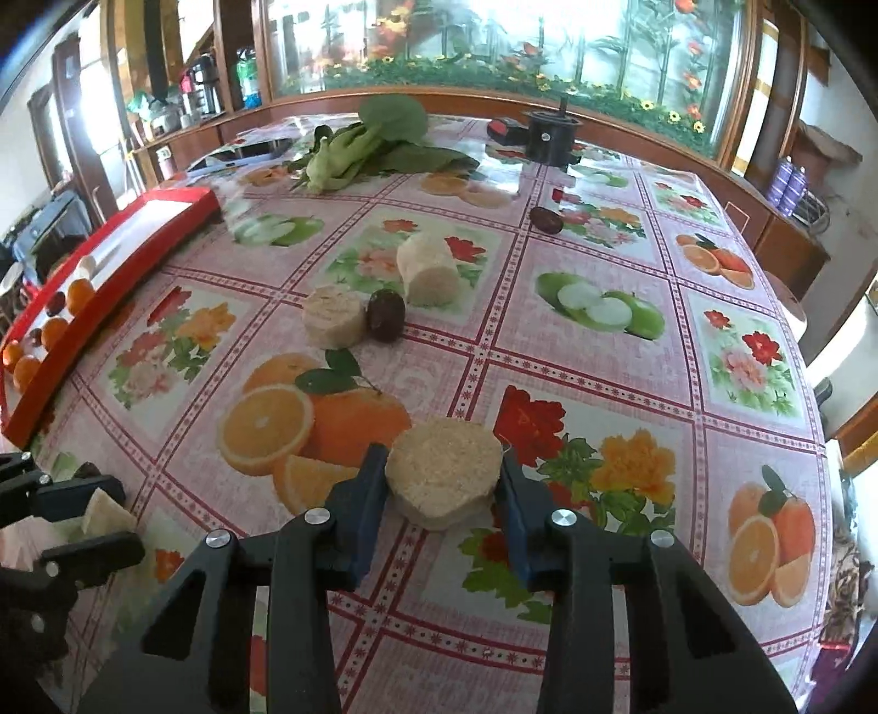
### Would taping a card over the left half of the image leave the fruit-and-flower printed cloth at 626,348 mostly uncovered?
yes

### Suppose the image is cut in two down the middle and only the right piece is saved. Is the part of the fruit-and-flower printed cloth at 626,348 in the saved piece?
yes

